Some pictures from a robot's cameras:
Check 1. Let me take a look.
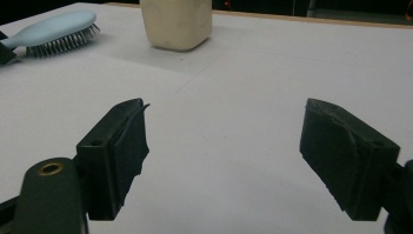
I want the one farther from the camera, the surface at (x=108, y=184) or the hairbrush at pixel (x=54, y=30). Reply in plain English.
When the surface at (x=108, y=184) and the hairbrush at pixel (x=54, y=30) are compared by camera distance, the farther is the hairbrush at pixel (x=54, y=30).
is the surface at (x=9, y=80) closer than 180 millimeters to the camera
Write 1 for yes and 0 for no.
0
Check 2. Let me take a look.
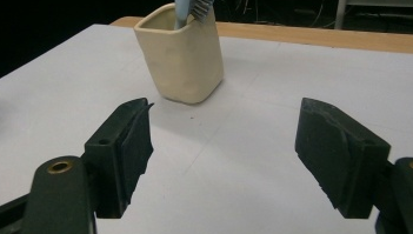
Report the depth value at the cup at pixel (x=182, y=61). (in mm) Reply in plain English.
The distance from the camera to the cup at pixel (x=182, y=61) is 291 millimeters.
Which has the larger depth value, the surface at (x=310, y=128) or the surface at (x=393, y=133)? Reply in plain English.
Out of the surface at (x=310, y=128) and the surface at (x=393, y=133), the one further from the camera is the surface at (x=393, y=133).
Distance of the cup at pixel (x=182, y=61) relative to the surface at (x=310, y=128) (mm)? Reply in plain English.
The cup at pixel (x=182, y=61) lies at a distance from the surface at (x=310, y=128) of about 217 millimeters.
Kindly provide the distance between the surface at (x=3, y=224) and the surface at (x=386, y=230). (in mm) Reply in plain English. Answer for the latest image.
The straight-line distance between the surface at (x=3, y=224) and the surface at (x=386, y=230) is 97 millimeters.
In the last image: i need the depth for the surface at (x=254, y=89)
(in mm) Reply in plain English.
Relative to the camera, the surface at (x=254, y=89) sits at a depth of 342 millimeters.
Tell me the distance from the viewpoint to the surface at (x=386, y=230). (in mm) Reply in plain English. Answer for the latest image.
The depth at the surface at (x=386, y=230) is 68 millimeters.
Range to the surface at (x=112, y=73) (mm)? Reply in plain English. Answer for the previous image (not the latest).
The range from the camera to the surface at (x=112, y=73) is 311 millimeters.
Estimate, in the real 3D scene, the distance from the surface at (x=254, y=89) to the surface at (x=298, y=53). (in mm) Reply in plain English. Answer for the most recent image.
The surface at (x=298, y=53) lies at a distance from the surface at (x=254, y=89) of about 109 millimeters.
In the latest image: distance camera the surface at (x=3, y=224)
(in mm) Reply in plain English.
The surface at (x=3, y=224) sits 62 millimeters from the camera.
